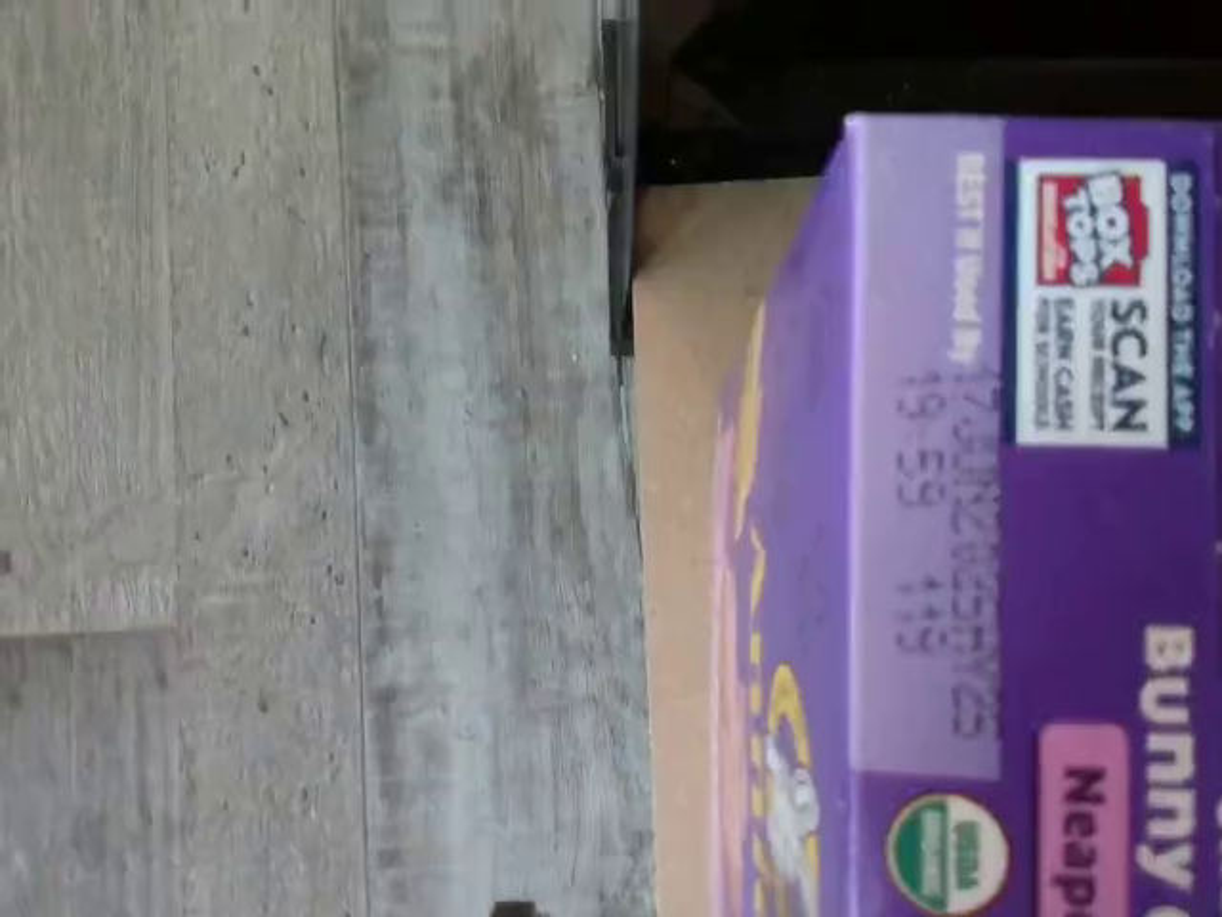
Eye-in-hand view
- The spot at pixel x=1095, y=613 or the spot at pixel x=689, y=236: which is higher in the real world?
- The spot at pixel x=1095, y=613
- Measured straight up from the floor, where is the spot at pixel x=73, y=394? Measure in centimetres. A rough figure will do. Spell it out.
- Zero centimetres
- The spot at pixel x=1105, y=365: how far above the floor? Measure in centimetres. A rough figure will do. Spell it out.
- Twenty-eight centimetres
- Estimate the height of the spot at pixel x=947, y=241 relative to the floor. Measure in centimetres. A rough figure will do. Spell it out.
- Twenty-seven centimetres
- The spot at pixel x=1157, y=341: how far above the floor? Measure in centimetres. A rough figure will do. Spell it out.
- Twenty-eight centimetres
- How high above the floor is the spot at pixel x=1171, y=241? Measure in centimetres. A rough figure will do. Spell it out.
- Twenty-eight centimetres
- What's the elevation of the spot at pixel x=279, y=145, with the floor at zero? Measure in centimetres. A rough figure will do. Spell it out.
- Zero centimetres
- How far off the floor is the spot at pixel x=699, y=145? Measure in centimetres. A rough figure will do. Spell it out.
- Ten centimetres
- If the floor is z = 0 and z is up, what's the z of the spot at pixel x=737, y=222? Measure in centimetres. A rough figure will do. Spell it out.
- Eight centimetres
